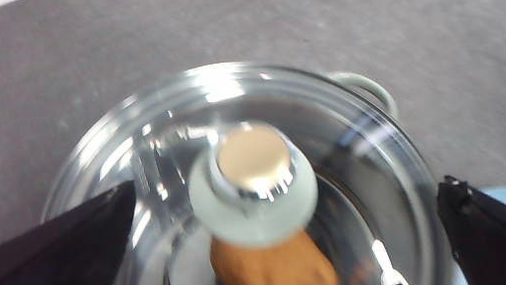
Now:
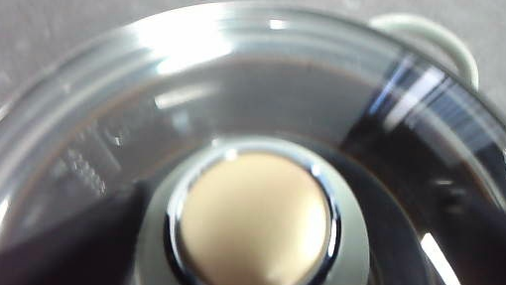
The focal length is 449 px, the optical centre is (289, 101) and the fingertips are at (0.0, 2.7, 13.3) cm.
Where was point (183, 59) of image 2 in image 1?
[208, 98]
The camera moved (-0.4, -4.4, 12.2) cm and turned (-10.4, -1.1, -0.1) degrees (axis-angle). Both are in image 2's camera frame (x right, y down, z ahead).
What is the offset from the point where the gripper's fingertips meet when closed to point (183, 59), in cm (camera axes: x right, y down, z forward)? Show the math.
Match in image 1: (208, 98)
Lens distortion: small
Corrected for the turn = (208, 98) rotated by (10.4, 1.1, 0.1) degrees = (216, 15)
Disparity in y = 15 - 59 = -44 px
Pixels from centre = 15 - 101 = -86 px
Depth = (focal length × move down - pixels from centre × move ahead) / disparity = (449 × (-4.4) - (-86) × 12.2) / (-44) = (-1975.6 - (-1049.2)) / (-44) = -926.4 / (-44) = 21.1 cm
Right of the camera = (x - centre x) × depth / focal length = (183 - 289) × 21.1 / 449 = -5.0 cm
Down from the camera = (y - centre y) × depth / focal length = (59 - 101) × 21.1 / 449 = -2.0 cm
Offset = (right, down, depth) - fingertips = (-5.0, -2.0, 21.1) - (0.0, 2.7, 13.3) = (-5.0, -4.7, 7.8) cm
Between the fingers? no
